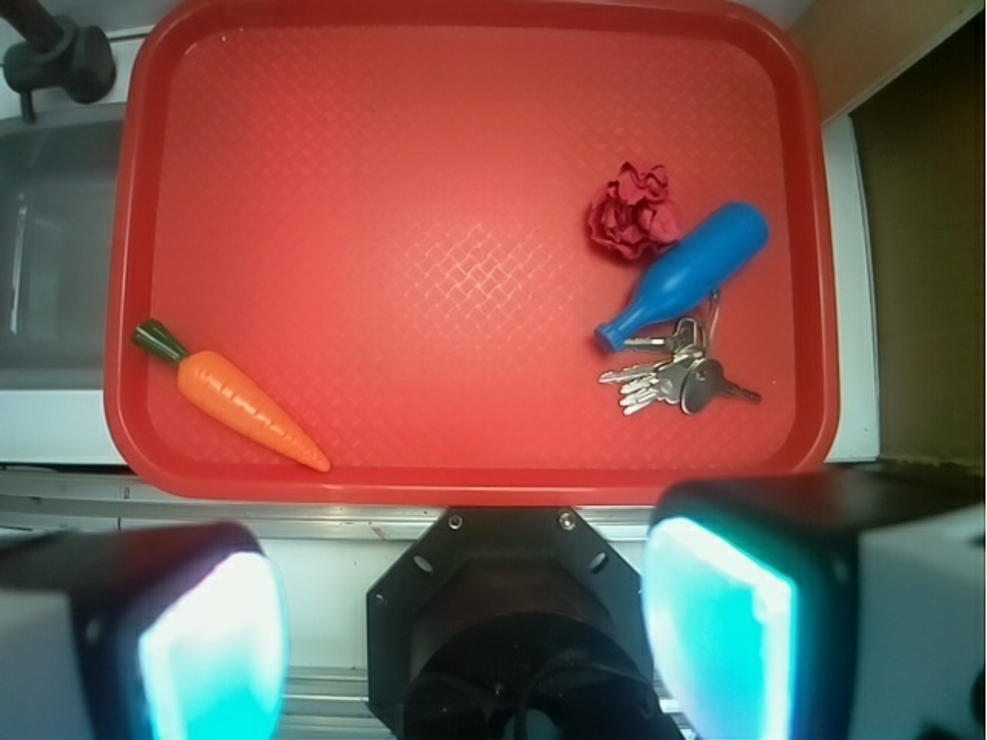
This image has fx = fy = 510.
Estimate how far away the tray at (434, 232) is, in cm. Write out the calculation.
Real size ≈ 41.0 cm
Opposite edges: (113, 252), (828, 252)
Size in the image = 828 - 113 = 715 px
Depth = focal length * real size / size in the image = 510 * 41.0 / 715 = 29.2 cm
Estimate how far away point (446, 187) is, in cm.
29.5
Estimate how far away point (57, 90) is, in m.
0.292
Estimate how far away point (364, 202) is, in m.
0.293
